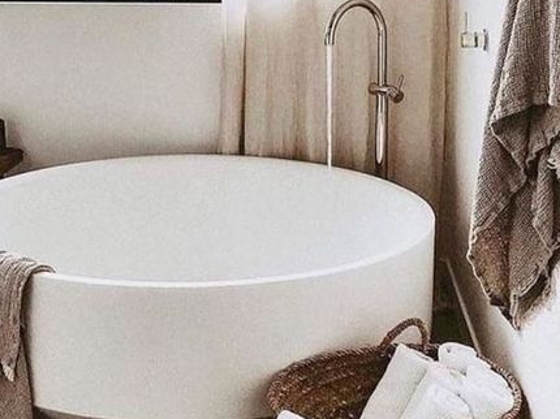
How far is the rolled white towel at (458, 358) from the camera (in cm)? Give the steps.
Edges: (437, 360), (479, 360)
Actual span: about 9.8 cm
Span in pixels = 479 - 437 = 42 px
Focal length: about 1040 px
Distance from the camera = focal length * actual span / span in pixels = 1040 * 9.8 / 42 = 242.7 cm
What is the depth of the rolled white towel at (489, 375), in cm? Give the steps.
Edges: (466, 369), (513, 397)
Actual span: about 12.7 cm
Span in pixels = sqrt((513 - 466)^2 + (397 - 369)^2) = 55 px
Distance from the camera = focal length * actual span / span in pixels = 1040 * 12.7 / 55 = 240.1 cm
